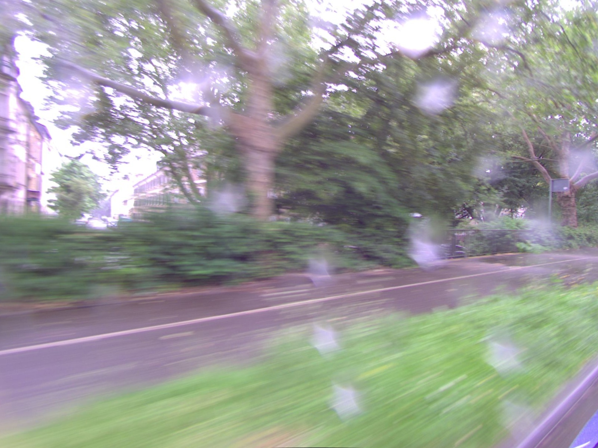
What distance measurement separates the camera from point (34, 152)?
4344 cm

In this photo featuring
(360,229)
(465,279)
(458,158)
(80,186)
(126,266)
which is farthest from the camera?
(80,186)

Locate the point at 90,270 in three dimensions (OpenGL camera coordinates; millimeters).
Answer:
(-3005, -650, -5533)

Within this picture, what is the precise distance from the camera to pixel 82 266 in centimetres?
556

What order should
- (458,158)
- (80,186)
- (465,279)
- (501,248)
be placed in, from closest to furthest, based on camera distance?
(465,279), (458,158), (501,248), (80,186)

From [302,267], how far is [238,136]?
2.93 metres

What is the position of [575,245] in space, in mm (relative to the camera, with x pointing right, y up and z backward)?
(14982, -1123, -19342)

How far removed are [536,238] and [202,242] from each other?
1562 centimetres

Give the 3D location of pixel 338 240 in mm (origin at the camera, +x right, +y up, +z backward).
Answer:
(962, -373, -8901)

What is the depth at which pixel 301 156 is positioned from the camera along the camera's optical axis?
9.19 metres

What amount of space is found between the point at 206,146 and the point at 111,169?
2050cm

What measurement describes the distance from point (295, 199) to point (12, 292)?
25.4 feet

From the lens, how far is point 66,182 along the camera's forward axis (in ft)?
130

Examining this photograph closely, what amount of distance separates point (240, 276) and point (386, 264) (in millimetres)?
4434

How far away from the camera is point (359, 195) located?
9.12m

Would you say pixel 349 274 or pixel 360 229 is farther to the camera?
pixel 360 229

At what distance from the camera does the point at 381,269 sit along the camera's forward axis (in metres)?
9.21

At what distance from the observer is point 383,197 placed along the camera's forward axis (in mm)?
8779

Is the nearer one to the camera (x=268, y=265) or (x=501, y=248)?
(x=268, y=265)

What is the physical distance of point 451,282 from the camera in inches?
302

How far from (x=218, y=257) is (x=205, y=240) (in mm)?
516

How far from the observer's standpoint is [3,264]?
4914mm

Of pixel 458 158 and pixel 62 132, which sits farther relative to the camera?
pixel 62 132
